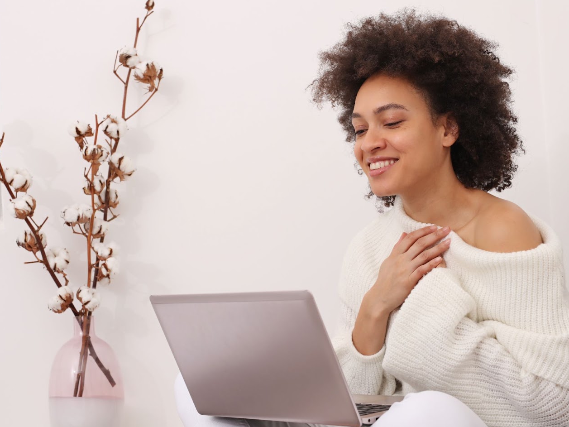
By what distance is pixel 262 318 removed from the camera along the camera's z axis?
0.96 metres

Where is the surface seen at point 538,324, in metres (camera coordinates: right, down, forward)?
(0.45, 0.20, 1.25)

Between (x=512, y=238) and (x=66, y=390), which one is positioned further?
(x=66, y=390)

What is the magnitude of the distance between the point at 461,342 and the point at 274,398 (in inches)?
15.9

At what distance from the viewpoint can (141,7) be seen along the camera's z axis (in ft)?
6.82

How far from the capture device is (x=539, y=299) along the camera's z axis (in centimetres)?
126

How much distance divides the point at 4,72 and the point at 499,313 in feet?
4.92

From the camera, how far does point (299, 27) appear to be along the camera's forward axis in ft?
7.17

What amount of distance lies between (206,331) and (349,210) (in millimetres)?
1201

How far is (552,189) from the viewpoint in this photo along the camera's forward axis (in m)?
2.25

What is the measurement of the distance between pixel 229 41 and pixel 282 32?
172 millimetres

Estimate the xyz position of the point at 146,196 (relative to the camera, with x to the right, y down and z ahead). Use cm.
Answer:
(-41, -5, 205)

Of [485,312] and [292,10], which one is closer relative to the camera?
[485,312]

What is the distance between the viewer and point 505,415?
1261mm

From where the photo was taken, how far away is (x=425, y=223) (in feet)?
4.88

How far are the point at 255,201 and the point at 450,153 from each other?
75 cm

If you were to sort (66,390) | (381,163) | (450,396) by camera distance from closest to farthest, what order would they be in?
(450,396)
(381,163)
(66,390)

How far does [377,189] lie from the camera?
1.45 meters

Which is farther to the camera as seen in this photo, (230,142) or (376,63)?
(230,142)

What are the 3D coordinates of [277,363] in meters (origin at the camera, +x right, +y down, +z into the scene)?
(-0.01, 0.21, 0.99)

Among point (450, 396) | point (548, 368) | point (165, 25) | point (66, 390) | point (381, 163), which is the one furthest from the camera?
point (165, 25)

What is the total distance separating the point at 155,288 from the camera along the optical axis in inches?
80.4

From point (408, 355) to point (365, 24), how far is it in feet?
2.40
